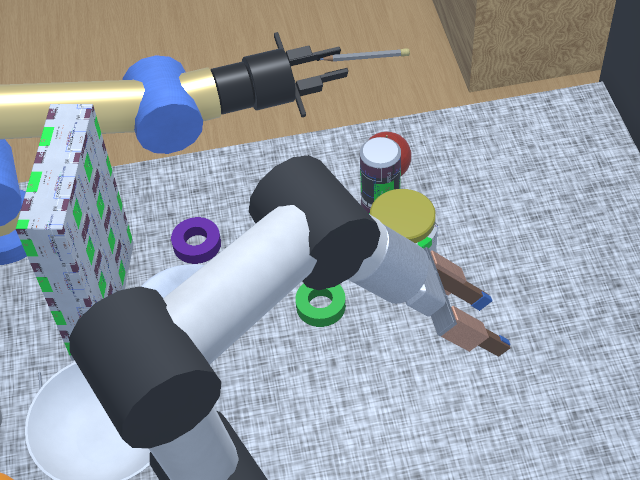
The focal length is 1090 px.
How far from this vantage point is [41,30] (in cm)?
292.5

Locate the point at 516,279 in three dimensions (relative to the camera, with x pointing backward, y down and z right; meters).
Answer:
(-1.426, 0.052, 0.257)

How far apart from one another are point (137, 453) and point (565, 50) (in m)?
1.739

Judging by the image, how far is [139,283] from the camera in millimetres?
1450

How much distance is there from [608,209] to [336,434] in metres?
0.501

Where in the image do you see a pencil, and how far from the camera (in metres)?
[367, 55], 1.466 metres

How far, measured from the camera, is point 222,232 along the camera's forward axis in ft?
4.911

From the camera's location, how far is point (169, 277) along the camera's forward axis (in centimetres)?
143.5

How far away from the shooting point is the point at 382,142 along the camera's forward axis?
140.4 cm

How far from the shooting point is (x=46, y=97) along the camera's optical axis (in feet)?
4.381

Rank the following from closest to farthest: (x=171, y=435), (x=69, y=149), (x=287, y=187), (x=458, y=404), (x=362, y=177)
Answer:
(x=171, y=435)
(x=287, y=187)
(x=69, y=149)
(x=458, y=404)
(x=362, y=177)

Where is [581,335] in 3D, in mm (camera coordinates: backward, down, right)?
(-1369, 120, 328)

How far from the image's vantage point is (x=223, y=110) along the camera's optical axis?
1418mm

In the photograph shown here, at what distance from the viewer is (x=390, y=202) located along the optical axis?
1368mm

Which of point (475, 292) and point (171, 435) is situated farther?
point (475, 292)

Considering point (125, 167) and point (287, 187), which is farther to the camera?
point (125, 167)

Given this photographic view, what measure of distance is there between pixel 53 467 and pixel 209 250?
0.354 meters

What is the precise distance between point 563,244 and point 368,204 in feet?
0.874
